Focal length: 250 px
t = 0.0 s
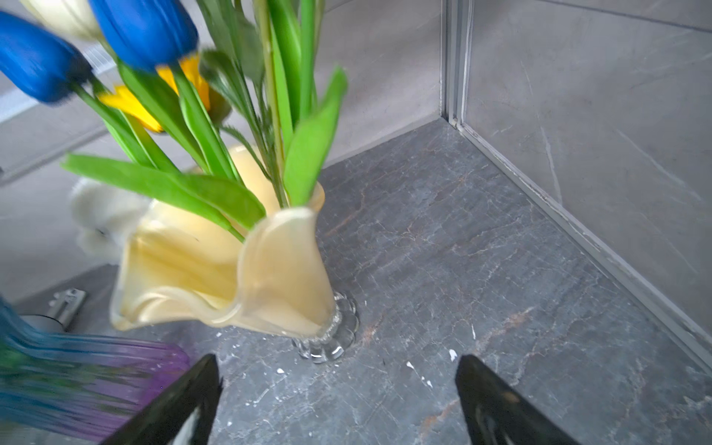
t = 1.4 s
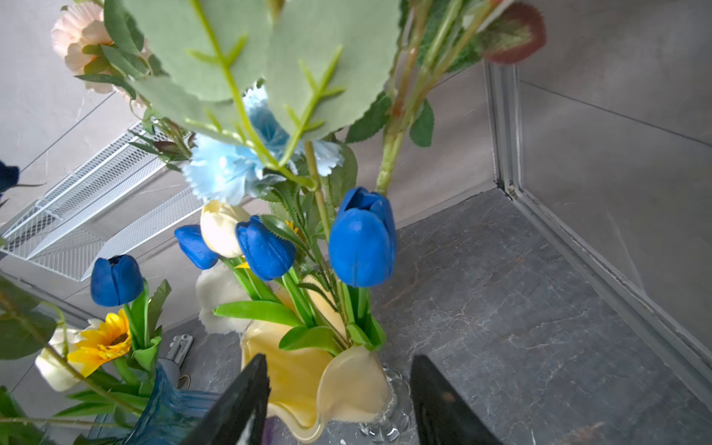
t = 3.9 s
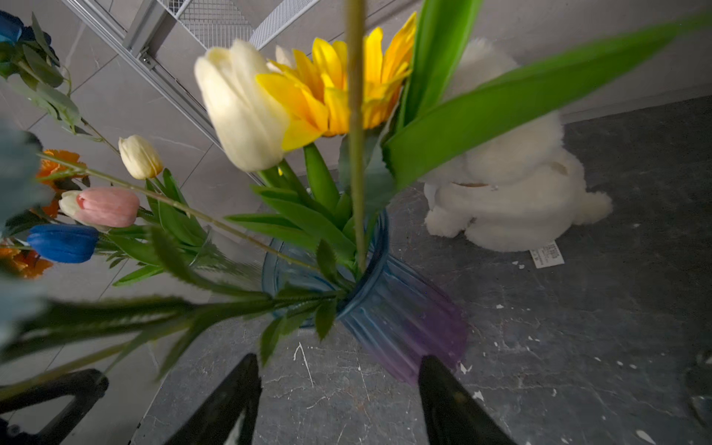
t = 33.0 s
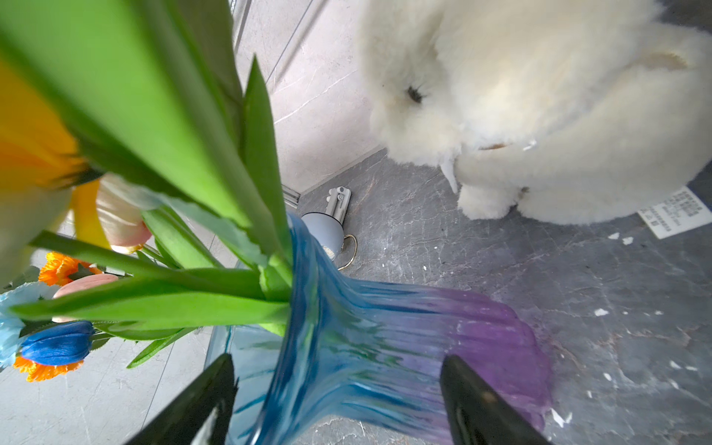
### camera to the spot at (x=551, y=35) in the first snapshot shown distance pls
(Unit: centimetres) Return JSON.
{"answer_cm": 30.1}

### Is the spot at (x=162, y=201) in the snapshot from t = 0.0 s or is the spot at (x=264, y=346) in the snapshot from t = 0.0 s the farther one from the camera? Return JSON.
{"answer": "spot at (x=264, y=346) in the snapshot from t = 0.0 s"}

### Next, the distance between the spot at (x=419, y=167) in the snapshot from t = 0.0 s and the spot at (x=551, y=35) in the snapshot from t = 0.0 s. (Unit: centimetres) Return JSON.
{"answer_cm": 22.3}

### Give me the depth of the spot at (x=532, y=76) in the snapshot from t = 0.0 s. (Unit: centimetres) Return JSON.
{"answer_cm": 34.3}

